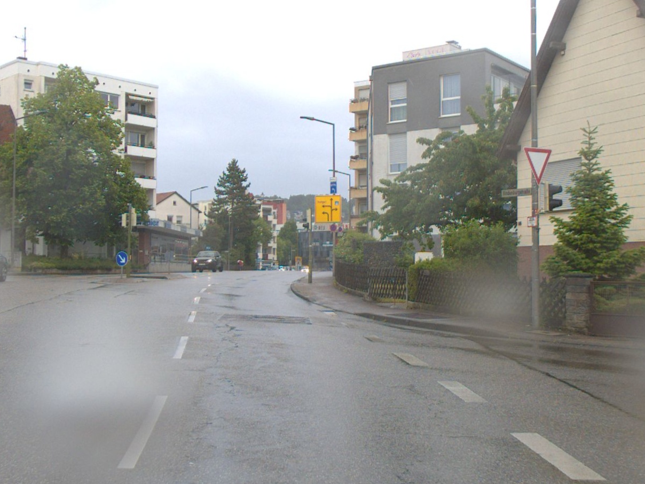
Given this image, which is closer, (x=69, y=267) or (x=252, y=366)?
(x=252, y=366)

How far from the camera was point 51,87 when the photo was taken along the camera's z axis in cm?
6244

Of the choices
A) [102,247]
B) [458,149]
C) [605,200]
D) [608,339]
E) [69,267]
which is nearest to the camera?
[608,339]

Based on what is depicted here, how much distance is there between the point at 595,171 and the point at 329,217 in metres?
27.3

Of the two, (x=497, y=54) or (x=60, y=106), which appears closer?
(x=497, y=54)

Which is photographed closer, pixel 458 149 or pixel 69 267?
pixel 458 149

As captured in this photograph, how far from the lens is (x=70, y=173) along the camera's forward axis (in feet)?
201

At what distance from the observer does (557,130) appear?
23523 millimetres

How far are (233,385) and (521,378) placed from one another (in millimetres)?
3523

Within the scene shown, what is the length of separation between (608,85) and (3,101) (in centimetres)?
6224

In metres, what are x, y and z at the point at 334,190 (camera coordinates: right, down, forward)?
(0.66, -2.73, 48.80)

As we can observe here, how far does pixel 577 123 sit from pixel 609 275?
6462mm

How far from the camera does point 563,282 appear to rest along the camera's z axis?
17.5 metres

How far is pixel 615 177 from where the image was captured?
21.6 m

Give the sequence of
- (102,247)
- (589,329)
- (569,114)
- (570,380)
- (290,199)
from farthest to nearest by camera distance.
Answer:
(102,247), (290,199), (569,114), (589,329), (570,380)

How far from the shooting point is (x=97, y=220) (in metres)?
60.9

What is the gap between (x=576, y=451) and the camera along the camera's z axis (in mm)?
6737

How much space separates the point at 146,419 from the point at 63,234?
54.5 meters

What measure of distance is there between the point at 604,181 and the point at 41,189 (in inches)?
1882

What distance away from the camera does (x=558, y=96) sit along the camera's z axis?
77.0 ft

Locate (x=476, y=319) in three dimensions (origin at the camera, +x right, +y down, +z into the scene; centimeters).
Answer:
(337, 161, 1907)

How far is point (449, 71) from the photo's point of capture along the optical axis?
1919 inches

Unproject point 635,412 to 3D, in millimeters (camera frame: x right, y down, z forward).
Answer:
(3073, 1592, 8585)
